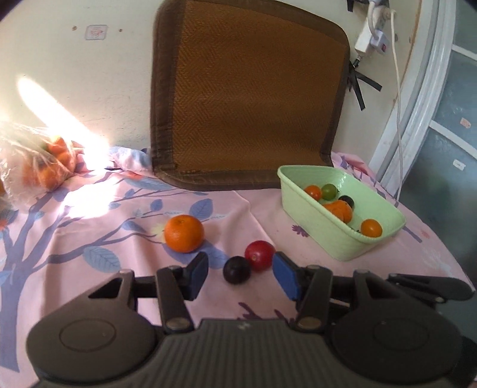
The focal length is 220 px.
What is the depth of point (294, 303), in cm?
18.3
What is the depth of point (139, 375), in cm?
3.7
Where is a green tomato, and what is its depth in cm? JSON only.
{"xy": [328, 190], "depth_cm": 35.6}
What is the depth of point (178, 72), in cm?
27.7
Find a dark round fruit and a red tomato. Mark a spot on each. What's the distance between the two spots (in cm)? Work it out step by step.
Dark round fruit: at (237, 270), depth: about 17.9 cm
Red tomato: at (259, 252), depth: about 19.8 cm
Gap in the image plane: about 2.2 cm
Depth gap = 19.8 - 17.9 = 1.9 cm
Straight-line distance = sqrt(gap in the image plane^2 + depth gap^2) = sqrt(2.2^2 + 1.9^2) = 2.9 cm
